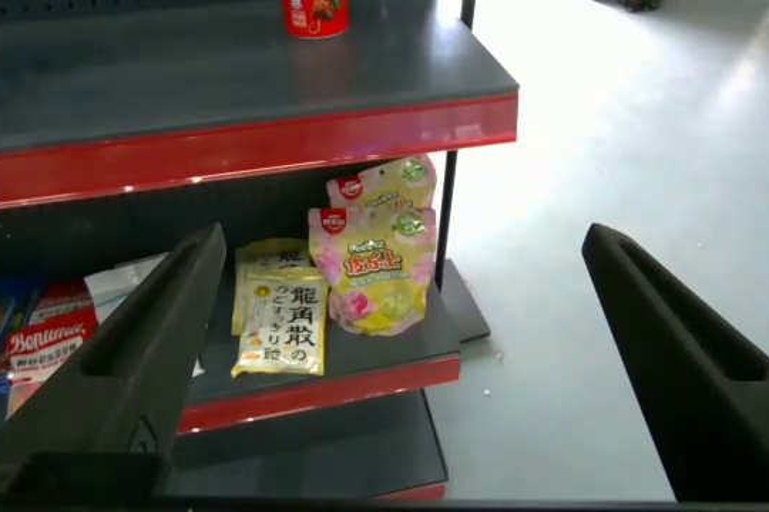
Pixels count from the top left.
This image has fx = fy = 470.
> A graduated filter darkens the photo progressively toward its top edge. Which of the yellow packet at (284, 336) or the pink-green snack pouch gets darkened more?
the pink-green snack pouch
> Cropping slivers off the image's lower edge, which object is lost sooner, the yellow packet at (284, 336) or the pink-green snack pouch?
the yellow packet
